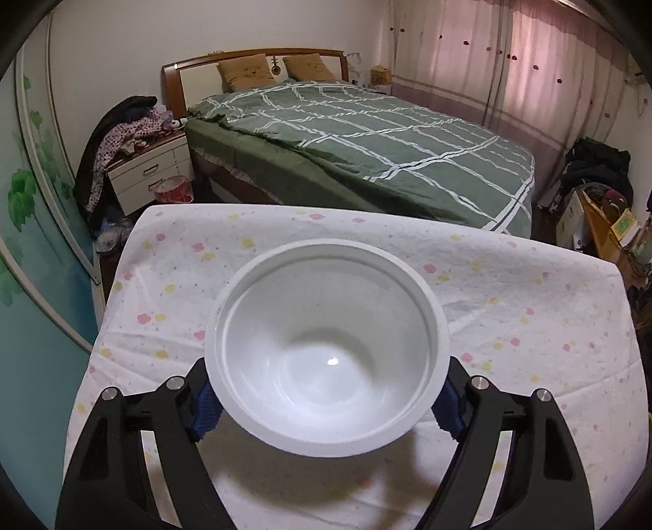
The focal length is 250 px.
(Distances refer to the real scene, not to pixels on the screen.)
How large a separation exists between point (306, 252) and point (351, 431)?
7.1cm

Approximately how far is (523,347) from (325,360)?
0.493ft

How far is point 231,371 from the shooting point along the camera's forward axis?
0.266 ft

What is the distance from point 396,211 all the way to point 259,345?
58.8cm

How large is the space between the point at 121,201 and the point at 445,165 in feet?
5.79

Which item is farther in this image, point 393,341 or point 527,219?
point 527,219

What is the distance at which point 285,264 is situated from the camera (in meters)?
0.10

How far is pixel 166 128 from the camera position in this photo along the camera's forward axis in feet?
3.98

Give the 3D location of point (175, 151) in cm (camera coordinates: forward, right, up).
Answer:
(128.6, -94.1, 74.5)

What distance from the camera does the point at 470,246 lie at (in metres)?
0.17

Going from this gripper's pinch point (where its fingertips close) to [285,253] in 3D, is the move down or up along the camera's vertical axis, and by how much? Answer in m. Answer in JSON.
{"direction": "up", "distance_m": 0.041}

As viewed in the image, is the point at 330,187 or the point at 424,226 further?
the point at 330,187

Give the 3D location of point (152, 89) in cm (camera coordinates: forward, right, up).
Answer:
(113.9, -123.0, 129.2)

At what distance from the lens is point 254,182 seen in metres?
0.99

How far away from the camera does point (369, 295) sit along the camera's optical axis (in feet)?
0.34

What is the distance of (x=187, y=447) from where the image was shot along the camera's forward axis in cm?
4.5

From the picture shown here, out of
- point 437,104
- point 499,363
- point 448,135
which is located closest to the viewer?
point 499,363

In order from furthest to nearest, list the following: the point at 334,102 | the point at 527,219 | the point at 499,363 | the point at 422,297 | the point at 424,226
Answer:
the point at 334,102, the point at 527,219, the point at 424,226, the point at 499,363, the point at 422,297

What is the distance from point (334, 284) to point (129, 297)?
0.516 ft

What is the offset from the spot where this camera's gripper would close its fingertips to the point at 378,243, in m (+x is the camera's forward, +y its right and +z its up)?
(0.038, 0.039, 0.052)

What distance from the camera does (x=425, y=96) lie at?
215.9 cm

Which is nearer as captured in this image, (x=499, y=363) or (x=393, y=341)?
(x=393, y=341)

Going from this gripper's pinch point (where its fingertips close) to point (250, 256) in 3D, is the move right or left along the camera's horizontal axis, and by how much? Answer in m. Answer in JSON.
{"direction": "left", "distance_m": 0.049}

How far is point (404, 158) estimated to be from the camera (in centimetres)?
77.7

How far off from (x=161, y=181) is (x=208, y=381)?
5.617 ft

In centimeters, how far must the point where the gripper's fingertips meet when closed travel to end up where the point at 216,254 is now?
9.5

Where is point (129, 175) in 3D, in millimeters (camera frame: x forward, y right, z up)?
(1123, -1185, 570)
